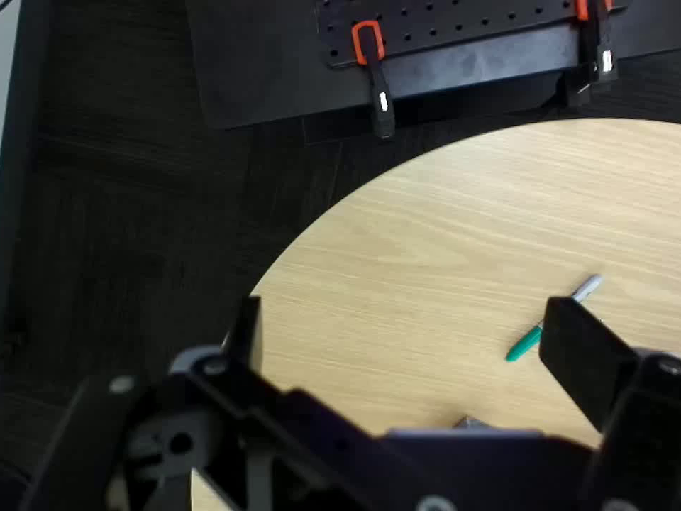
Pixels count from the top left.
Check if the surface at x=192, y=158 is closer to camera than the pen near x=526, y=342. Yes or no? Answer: no
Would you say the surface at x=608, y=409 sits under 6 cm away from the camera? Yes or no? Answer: no
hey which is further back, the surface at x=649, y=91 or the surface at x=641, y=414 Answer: the surface at x=649, y=91
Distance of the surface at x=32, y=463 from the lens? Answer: 152.1 cm
